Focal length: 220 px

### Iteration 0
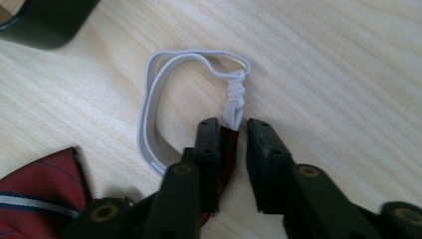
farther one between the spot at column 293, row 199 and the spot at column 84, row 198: spot at column 84, row 198

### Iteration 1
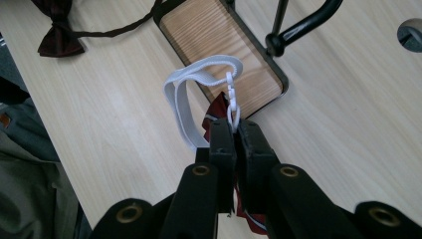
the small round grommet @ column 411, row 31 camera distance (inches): 11.6
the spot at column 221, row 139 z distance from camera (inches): 3.5
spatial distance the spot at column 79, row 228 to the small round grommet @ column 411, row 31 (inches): 23.9
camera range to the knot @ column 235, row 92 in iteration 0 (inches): 3.9

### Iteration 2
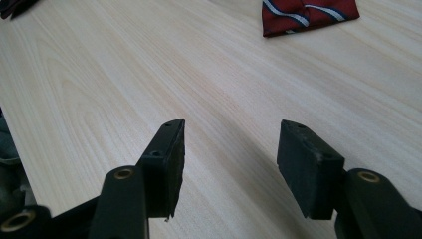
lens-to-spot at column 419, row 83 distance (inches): 4.9
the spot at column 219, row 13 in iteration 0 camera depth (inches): 4.1
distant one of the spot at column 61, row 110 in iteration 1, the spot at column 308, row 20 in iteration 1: spot at column 61, row 110 in iteration 1

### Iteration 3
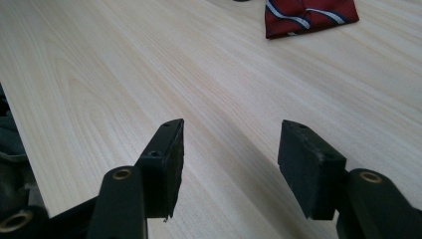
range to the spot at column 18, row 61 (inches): 9.8
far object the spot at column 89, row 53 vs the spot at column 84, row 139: spot at column 89, row 53
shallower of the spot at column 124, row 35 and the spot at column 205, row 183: spot at column 205, row 183

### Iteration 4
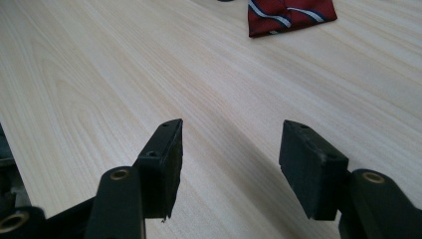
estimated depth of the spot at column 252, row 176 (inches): 5.3
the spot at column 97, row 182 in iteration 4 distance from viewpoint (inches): 6.4
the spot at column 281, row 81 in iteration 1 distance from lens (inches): 11.2
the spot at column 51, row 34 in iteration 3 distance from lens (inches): 9.8
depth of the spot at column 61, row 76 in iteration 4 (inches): 8.4
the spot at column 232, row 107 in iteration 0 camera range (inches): 3.6
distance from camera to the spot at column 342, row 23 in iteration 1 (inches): 11.8
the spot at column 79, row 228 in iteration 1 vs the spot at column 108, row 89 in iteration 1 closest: spot at column 108, row 89 in iteration 1
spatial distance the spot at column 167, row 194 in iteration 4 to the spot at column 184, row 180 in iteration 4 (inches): 2.7
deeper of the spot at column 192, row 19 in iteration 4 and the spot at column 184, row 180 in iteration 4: spot at column 192, row 19 in iteration 4
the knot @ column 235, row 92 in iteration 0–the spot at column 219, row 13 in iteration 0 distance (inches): 1.6
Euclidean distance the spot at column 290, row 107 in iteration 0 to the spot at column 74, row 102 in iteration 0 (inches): 4.3
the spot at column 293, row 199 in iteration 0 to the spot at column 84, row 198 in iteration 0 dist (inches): 4.0
